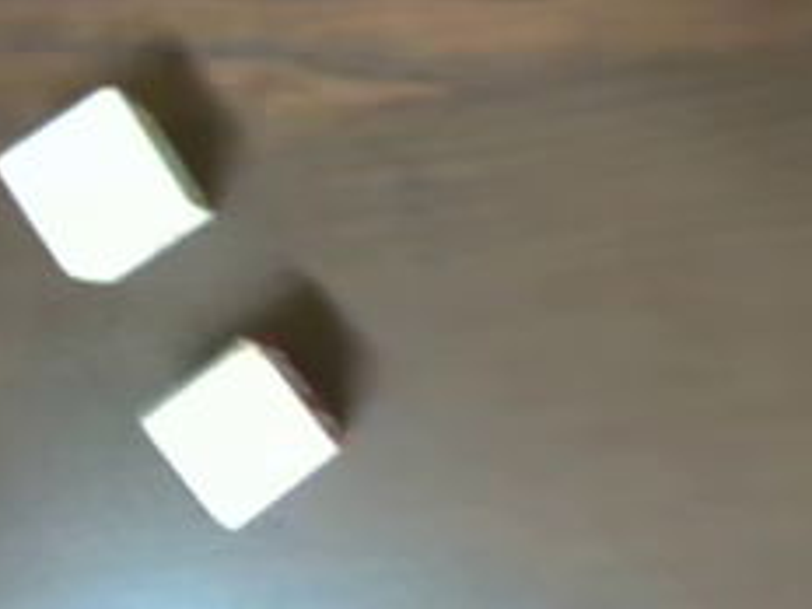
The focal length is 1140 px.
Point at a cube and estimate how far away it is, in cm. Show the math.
Location: (96, 176)
Endpoints: (57, 120), (149, 257)
Size in the image = √((149 − 57)² + (257 − 120)²) = 165 px
Real size ≈ 3.4 cm
Depth = focal length × real size ÷ size in the image = 1140 × 3.4 ÷ 165 = 23.5 cm
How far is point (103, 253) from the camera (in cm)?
24.4
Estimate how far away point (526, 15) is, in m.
0.269
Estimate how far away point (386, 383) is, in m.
0.277
